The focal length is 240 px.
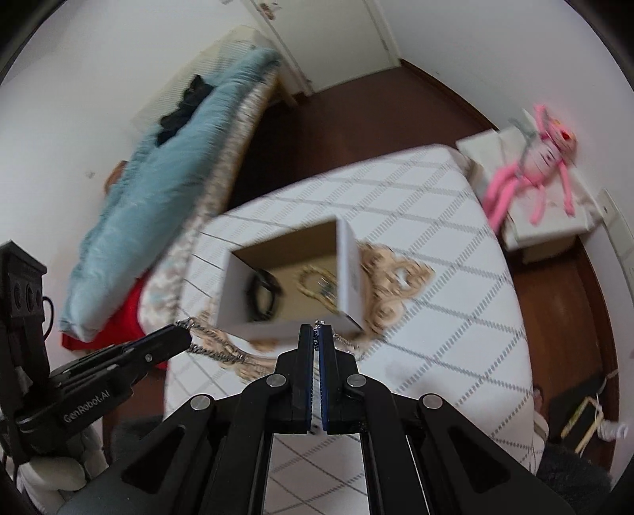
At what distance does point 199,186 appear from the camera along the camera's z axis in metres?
0.623

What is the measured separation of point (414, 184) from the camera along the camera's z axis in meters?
0.335

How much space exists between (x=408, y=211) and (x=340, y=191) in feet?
0.413

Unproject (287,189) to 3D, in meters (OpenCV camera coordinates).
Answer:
(-0.053, -0.156, 0.462)

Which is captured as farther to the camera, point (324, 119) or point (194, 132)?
point (324, 119)

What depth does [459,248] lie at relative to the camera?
26.2cm

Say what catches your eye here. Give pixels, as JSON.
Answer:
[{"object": "chain", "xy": [344, 342]}]

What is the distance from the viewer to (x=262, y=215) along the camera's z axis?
459 mm

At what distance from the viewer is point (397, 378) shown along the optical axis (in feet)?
0.758

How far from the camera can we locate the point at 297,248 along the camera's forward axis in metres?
0.333

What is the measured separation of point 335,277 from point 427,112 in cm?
130.4

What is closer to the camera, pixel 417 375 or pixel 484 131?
pixel 417 375

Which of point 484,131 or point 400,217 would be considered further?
point 484,131

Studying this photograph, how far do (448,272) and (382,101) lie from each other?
5.039 ft

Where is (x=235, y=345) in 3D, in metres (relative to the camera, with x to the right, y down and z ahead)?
(-0.120, 0.115, 0.345)

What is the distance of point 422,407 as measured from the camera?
0.205 ft

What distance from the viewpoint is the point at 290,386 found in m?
0.079

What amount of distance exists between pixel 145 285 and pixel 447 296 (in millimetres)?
613
